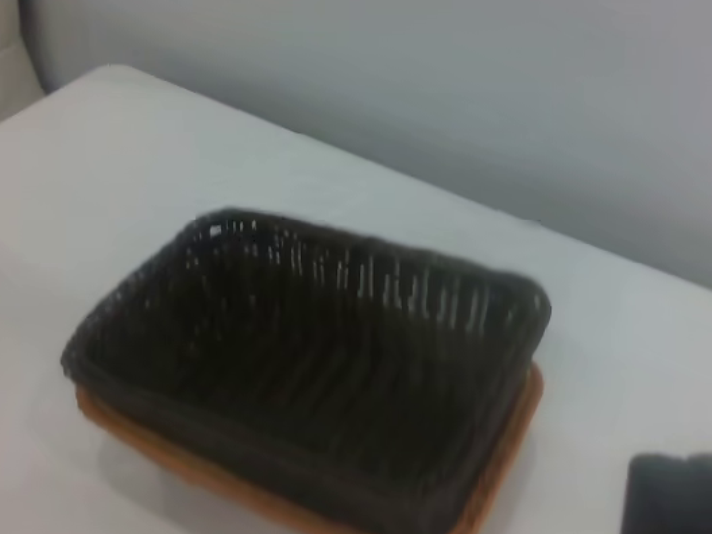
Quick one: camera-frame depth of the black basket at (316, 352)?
about 68.0 cm
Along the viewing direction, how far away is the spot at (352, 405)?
about 64.3 cm
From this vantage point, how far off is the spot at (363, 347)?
about 66.5 cm
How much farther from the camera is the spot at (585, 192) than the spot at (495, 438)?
about 30.6 cm
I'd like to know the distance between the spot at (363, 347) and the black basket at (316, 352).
about 4.3 cm
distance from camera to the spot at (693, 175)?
about 74.5 cm
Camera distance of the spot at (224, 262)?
about 66.8 cm
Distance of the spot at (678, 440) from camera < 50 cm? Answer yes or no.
no
